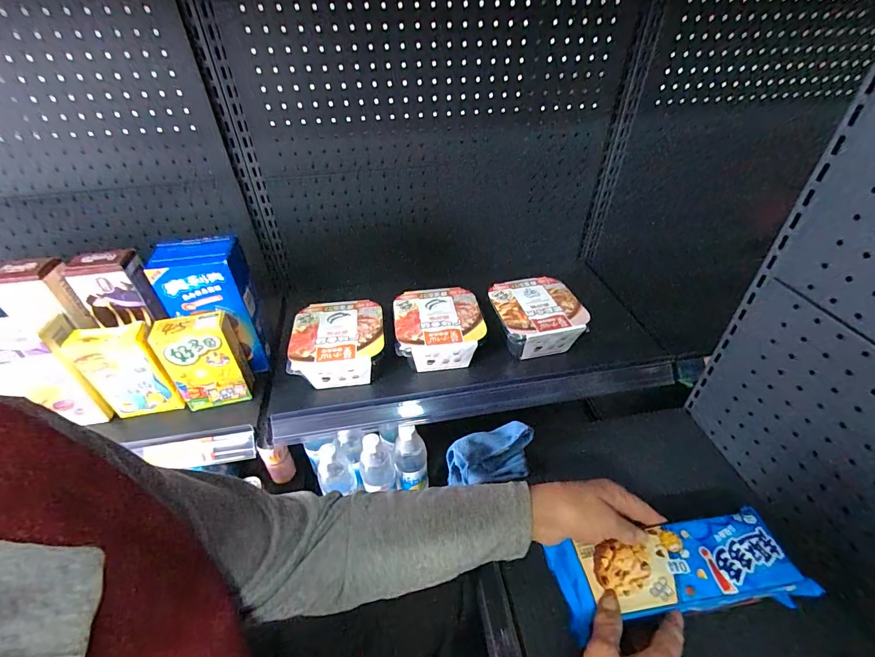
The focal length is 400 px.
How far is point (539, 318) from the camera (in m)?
0.689
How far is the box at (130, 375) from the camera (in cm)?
57.6
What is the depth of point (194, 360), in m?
0.570
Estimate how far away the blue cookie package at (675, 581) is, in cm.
39.0
